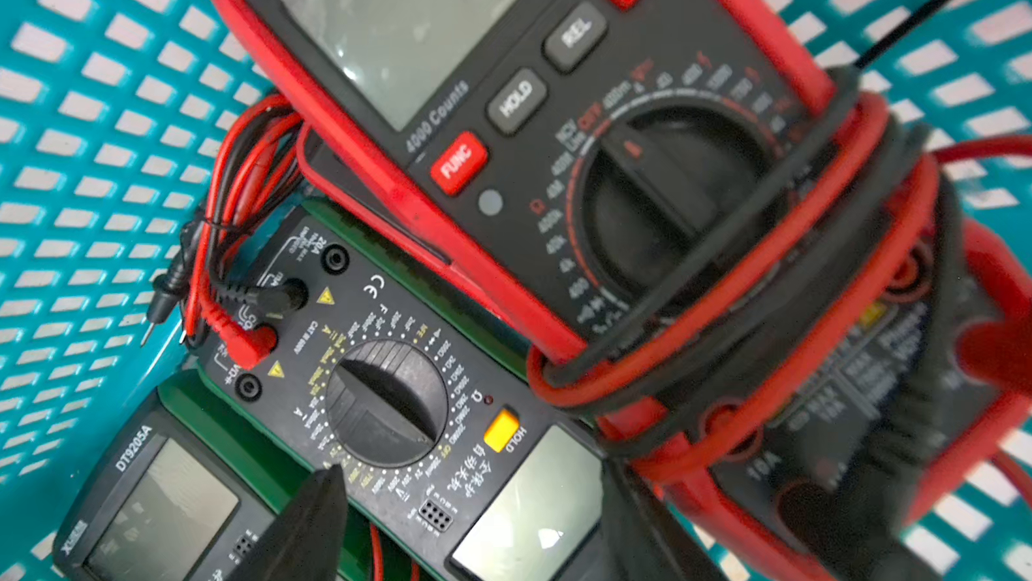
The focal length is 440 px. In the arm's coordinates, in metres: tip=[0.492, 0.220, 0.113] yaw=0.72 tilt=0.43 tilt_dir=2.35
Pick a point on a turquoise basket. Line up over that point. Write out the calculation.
Turquoise basket: at (52, 78)
Where the gripper would land: (473, 390)
Error right in the image ≈ -0.103 m
Error up in the image ≈ 0.085 m
Image right, in the arm's axes = (cos(yaw), sin(yaw)) = (cos(0.72), sin(0.72)) = (0.752, 0.659)
Image up, in the arm's axes = (-sin(yaw), cos(yaw)) = (-0.659, 0.752)
Move = error right * image right + error up * image up = -0.103 * (0.752, 0.659) + 0.085 * (-0.659, 0.752) = (-0.133, -0.004) m
Target = tip + move = (0.492, 0.220) + (-0.133, -0.004) = (0.359, 0.216) m
Distance to move = sqrt((-0.133)^2 + (-0.004)^2) = 0.133 m
Lined up before the move (within 0.02 m)? 0.133 >= 0.02, so no
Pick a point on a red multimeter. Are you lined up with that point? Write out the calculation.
Red multimeter: at (504, 24)
Where the gripper would land: (473, 390)
Error right in the image ≈ 0.006 m
Error up in the image ≈ 0.090 m
Image right, in the arm's axes = (cos(yaw), sin(yaw)) = (cos(0.72), sin(0.72)) = (0.752, 0.659)
Image up, in the arm's axes = (-sin(yaw), cos(yaw)) = (-0.659, 0.752)
Move = error right * image right + error up * image up = 0.006 * (0.752, 0.659) + 0.090 * (-0.659, 0.752) = (-0.055, 0.072) m
Target = tip + move = (0.492, 0.220) + (-0.055, 0.072) = (0.437, 0.292) m
Distance to move = sqrt((-0.055)^2 + 0.072^2) = 0.091 m
Lined up (within 0.02 m)? 0.091 >= 0.02, so no
